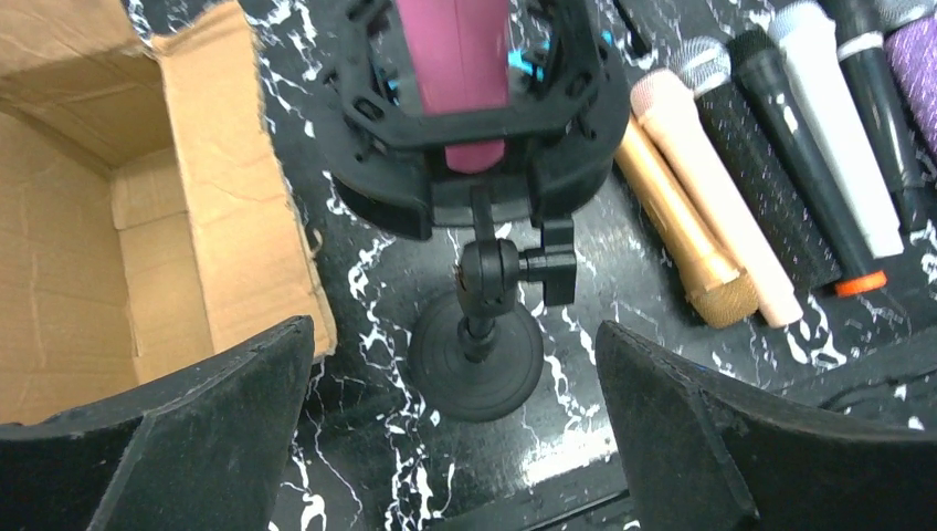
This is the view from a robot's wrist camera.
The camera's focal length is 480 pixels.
Measured against the claw, the gold microphone at (714,277) lies right.
The estimated depth of the pink microphone at (466,83) from the camera is 16 centimetres.
Relative to the jaws, the side-to-side position of the cardboard box at (157,266) is 26 centimetres left.
Measured along the approach axis, the fingertips are short of the cardboard box at (157,266) by 19 centimetres.
The forward offset of the gold microphone at (714,277) from the gripper's fingertips along the gripper's pointing direction is 15 centimetres.
